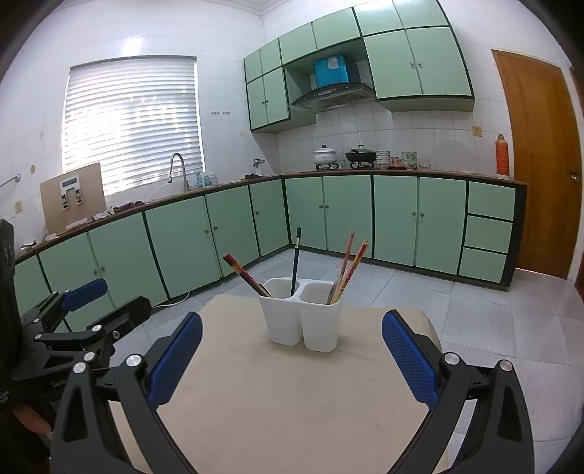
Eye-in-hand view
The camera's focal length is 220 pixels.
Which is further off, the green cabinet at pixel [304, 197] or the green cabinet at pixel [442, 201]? The green cabinet at pixel [304, 197].
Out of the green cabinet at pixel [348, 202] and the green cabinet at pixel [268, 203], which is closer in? The green cabinet at pixel [348, 202].
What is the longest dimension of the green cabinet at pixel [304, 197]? 0.683m.
